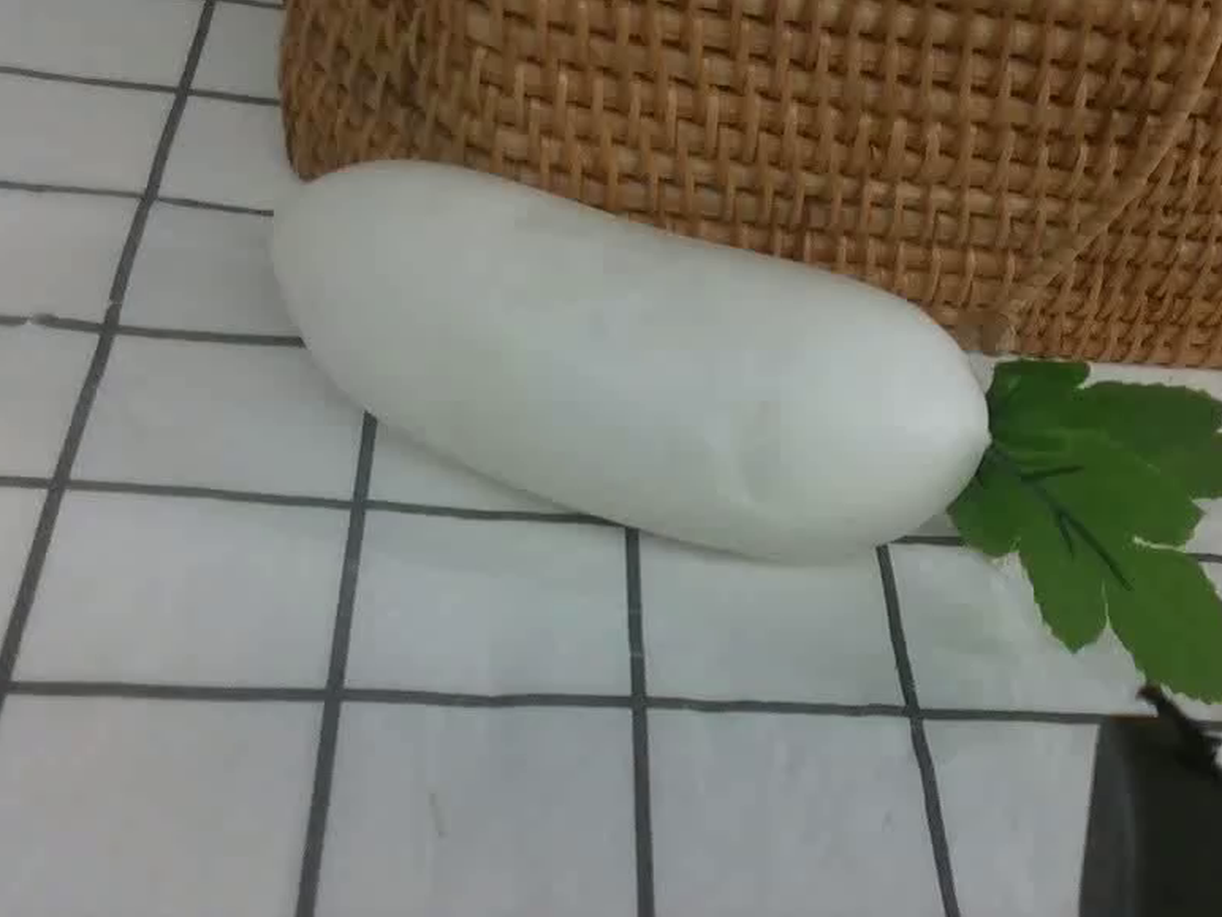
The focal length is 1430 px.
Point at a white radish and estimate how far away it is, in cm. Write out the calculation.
Position in the image: (687, 385)
Opposite edges: (580, 511), (660, 231)
Span in the image = sqrt((660 - 580)^2 + (511 - 231)^2) = 291 px
True span: about 5.4 cm
Distance from the camera = focal length * true span / span in the image = 1430 * 5.4 / 291 = 26.5 cm
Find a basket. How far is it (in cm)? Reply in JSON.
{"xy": [1067, 95], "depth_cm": 25.5}
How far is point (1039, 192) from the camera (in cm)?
27.0
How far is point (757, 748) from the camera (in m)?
0.249
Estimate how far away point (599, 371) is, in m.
0.248
